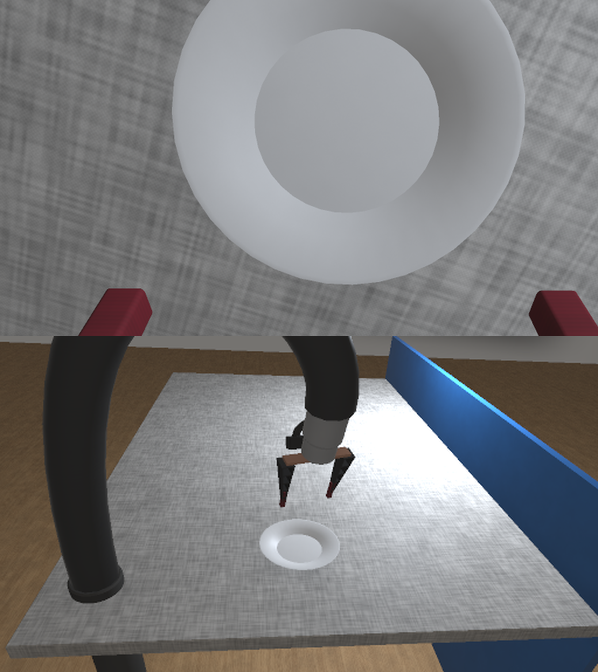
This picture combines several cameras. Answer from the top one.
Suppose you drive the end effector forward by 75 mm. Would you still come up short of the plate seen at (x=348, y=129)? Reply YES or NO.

YES

